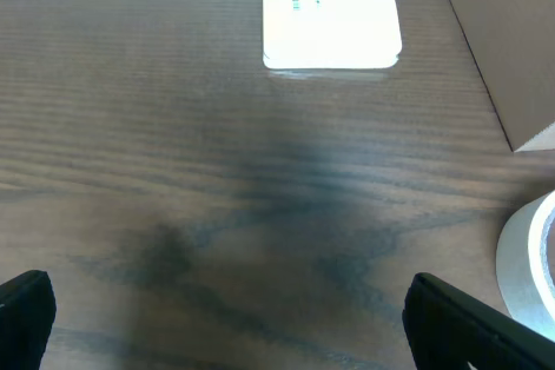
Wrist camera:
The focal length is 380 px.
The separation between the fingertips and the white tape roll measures 14 centimeters.
